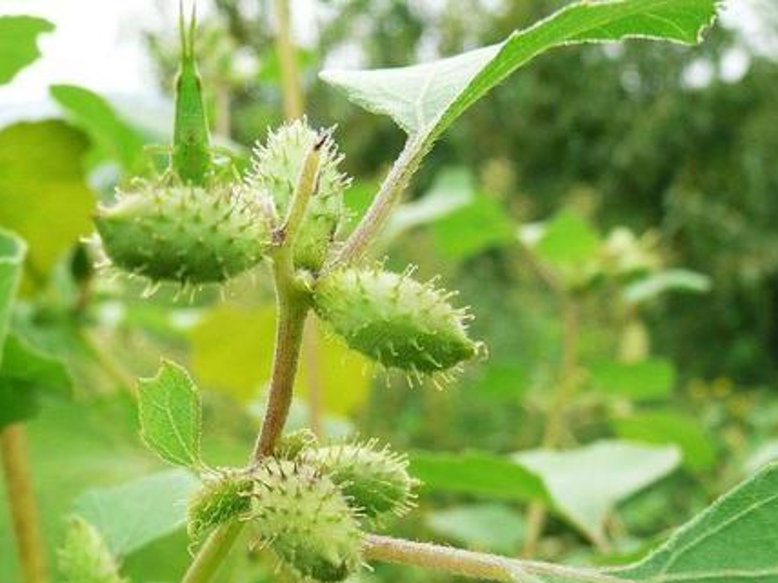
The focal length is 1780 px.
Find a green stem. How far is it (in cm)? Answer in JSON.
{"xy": [262, 445], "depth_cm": 19.4}
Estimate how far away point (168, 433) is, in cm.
19.2
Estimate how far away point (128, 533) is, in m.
0.244
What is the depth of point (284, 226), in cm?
19.0
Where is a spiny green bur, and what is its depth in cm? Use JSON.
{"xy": [182, 233], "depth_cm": 18.3}
